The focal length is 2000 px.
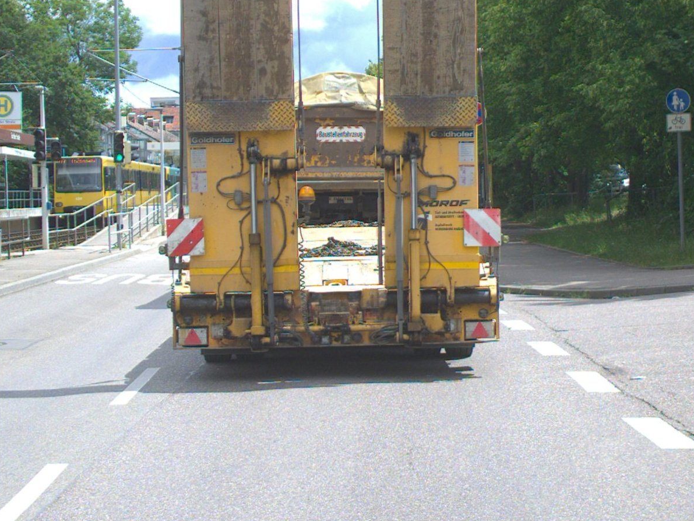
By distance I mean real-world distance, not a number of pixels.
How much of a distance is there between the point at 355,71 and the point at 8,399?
12433 millimetres

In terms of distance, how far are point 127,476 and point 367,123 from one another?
15779 millimetres

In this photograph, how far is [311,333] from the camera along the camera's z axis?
1500cm

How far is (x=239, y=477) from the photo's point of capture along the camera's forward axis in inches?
413

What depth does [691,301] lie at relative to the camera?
23.8 metres

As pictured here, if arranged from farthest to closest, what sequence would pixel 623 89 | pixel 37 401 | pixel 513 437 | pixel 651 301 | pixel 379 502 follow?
pixel 623 89 → pixel 651 301 → pixel 37 401 → pixel 513 437 → pixel 379 502

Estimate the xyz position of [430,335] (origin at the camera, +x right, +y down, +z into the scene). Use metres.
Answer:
(0.62, 0.55, 14.78)

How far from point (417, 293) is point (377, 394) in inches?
32.9

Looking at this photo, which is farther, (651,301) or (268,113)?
(651,301)

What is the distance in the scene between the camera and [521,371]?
52.6 feet

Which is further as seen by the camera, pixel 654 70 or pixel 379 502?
pixel 654 70

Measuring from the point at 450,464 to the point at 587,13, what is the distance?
27.8 meters

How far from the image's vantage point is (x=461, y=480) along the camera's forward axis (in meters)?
10.2

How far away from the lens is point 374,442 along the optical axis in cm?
1187

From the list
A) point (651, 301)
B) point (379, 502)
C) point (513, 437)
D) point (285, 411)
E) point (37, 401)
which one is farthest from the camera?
point (651, 301)

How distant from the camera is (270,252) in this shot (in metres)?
14.8

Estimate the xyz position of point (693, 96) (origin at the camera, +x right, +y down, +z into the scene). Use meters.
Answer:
(5.97, -2.80, 34.38)

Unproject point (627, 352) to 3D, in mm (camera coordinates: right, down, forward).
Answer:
(2479, 800, 17632)

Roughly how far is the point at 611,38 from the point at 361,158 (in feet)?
33.7

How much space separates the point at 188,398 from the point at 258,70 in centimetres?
244

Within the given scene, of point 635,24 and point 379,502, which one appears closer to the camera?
point 379,502

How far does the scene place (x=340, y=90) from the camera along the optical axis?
26.0 meters

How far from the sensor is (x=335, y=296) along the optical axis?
49.5 ft
